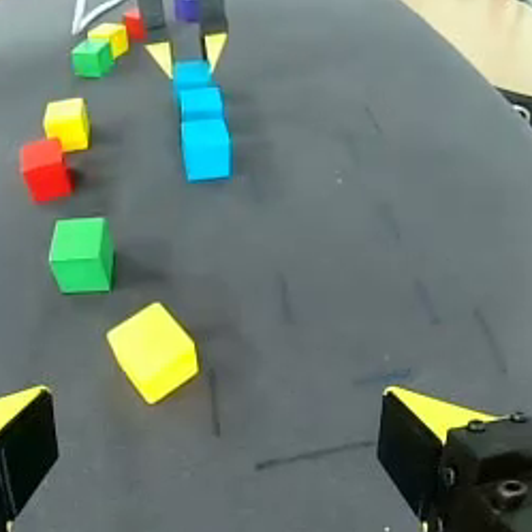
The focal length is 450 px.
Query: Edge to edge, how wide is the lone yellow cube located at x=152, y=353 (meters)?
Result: Edge to edge, the lone yellow cube located at x=152, y=353 spans 0.033 m.
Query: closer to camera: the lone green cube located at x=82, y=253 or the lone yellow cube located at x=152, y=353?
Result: Measured from the camera, the closer of the lone green cube located at x=82, y=253 and the lone yellow cube located at x=152, y=353 is the lone yellow cube.
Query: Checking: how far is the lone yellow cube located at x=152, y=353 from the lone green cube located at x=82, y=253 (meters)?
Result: The real-world distance between the lone yellow cube located at x=152, y=353 and the lone green cube located at x=82, y=253 is approximately 0.073 m.
